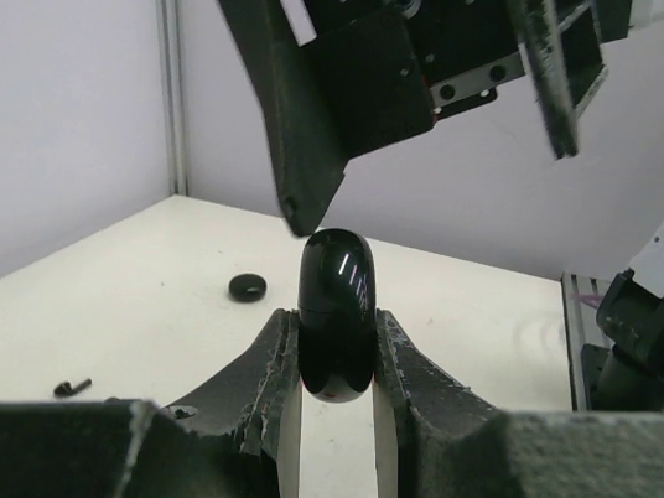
Give me the range from the camera to the spot at (x=454, y=418).
7.0 cm.
How far from the camera would you say the spot at (x=503, y=388) is?
51.0 cm.
Which of these is closer to the viewer: the spot at (x=465, y=328) or the spot at (x=280, y=105)?
The spot at (x=280, y=105).
Next, the distance between the spot at (x=503, y=388) and the spot at (x=94, y=15).
73.8 cm.
Is the spot at (x=248, y=244) more remote from the camera than the spot at (x=642, y=276)? Yes or no?
Yes.
In this picture, how far from the camera is the spot at (x=94, y=15)?
70.4 cm.
